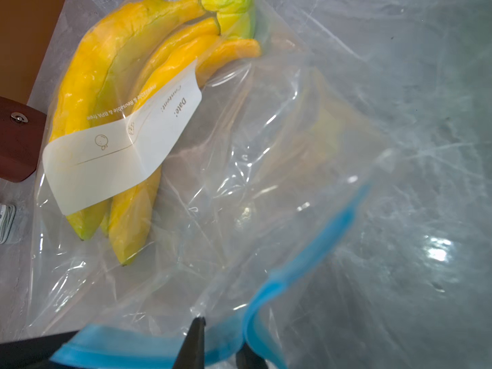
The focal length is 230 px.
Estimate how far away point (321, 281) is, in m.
0.12
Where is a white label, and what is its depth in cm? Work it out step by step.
Location: (99, 160)
Endpoints: (50, 187), (199, 104)
Apparent span = √((199 − 50)² + (187 − 104)²) = 171 px
Real span ≈ 11.5 cm
Depth = focal length × real span ÷ apparent span = 230 × 11.5 ÷ 171 = 15.5 cm
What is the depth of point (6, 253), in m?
0.36
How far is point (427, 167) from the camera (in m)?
0.11
